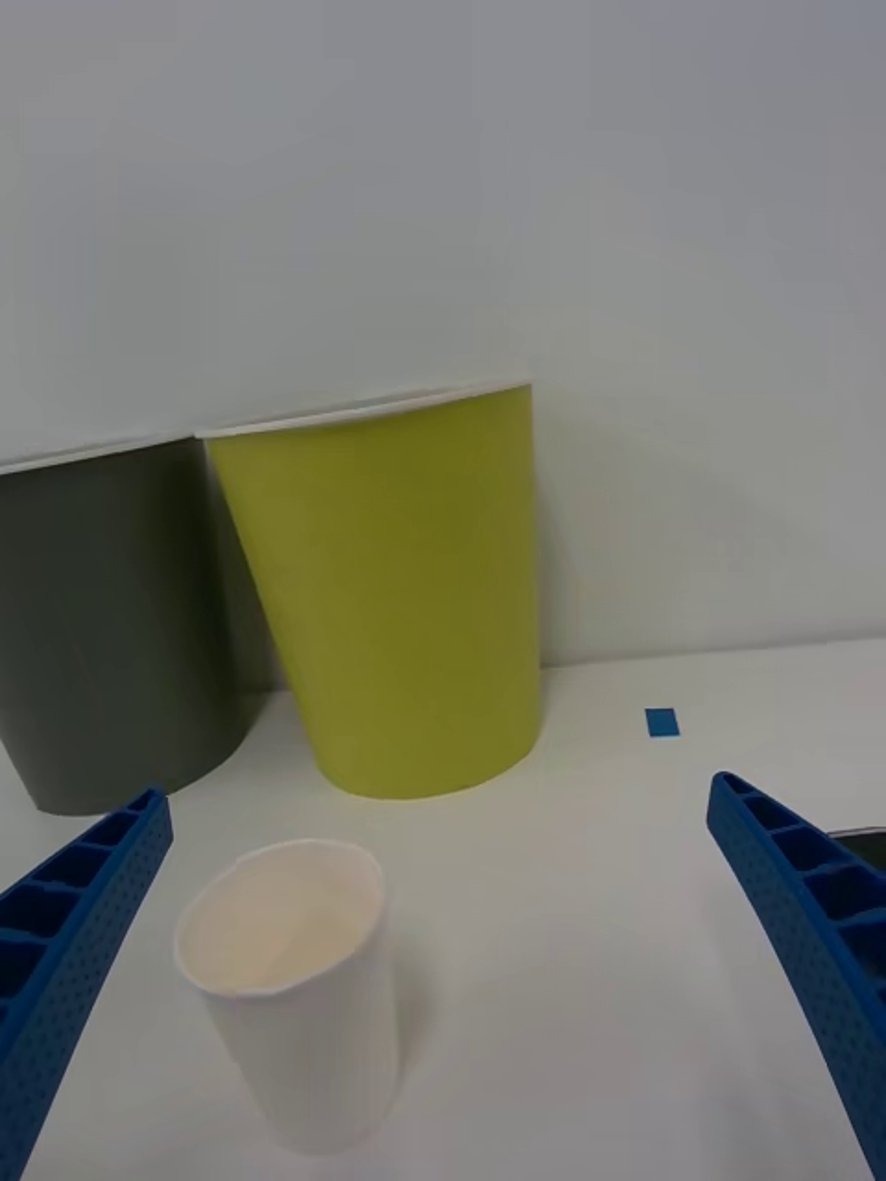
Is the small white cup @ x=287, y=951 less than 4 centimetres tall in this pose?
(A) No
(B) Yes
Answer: A
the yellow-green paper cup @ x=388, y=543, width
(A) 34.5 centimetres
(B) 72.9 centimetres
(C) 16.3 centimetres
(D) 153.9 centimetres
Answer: C
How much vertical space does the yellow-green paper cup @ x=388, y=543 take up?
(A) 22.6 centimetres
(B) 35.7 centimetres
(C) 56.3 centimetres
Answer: A
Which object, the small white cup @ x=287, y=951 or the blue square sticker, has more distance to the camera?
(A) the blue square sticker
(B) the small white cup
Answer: A
